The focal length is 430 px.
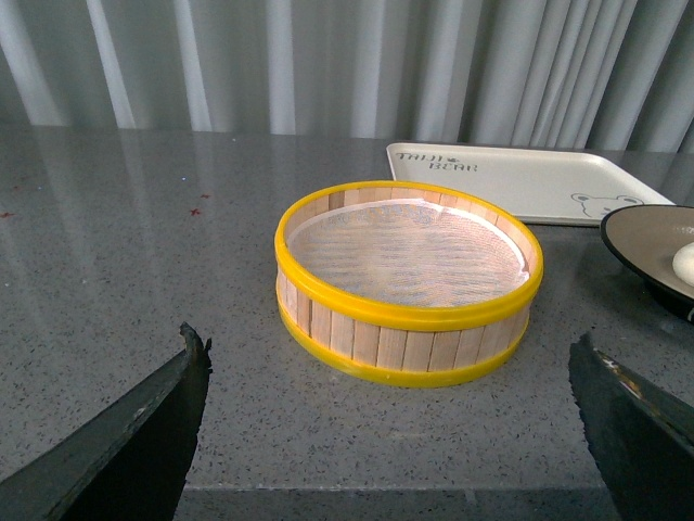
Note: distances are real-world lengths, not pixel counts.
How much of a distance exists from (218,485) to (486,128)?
0.741 meters

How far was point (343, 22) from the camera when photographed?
720 millimetres

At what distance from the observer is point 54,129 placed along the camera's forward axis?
0.775 meters

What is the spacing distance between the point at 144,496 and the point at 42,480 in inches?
0.72

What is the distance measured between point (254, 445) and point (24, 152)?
0.676 m

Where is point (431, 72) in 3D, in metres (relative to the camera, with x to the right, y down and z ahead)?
(0.147, -0.338, 0.748)

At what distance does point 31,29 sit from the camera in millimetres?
696

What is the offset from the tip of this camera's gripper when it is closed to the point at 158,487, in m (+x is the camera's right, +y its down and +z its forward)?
(-0.043, 0.019, -0.024)

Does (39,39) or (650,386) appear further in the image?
(39,39)

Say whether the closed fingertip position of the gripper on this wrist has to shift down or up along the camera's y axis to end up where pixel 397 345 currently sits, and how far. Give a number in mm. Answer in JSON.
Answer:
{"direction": "down", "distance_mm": 30}

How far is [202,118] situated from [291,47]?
8.14 inches

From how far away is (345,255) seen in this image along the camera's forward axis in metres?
0.394

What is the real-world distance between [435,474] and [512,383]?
0.322 ft

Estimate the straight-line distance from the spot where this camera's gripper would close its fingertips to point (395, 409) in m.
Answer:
0.198

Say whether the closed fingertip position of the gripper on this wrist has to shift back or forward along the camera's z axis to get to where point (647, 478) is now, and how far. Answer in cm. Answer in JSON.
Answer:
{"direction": "back", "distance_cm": 2.5}

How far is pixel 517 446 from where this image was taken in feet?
0.871

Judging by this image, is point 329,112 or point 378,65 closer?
point 378,65

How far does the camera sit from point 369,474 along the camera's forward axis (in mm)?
246

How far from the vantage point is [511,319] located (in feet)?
0.985

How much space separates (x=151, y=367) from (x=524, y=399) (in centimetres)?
26.3

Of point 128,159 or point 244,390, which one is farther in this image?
point 128,159

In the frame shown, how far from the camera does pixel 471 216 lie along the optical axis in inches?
16.86

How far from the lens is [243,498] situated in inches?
9.17

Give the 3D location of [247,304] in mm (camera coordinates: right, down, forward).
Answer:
(-84, 32, 372)

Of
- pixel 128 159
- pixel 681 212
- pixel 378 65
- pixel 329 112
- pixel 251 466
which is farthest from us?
pixel 329 112

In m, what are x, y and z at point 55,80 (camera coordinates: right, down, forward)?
(-0.505, -0.324, 0.746)

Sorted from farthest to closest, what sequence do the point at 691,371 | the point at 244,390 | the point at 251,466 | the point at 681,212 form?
1. the point at 681,212
2. the point at 691,371
3. the point at 244,390
4. the point at 251,466
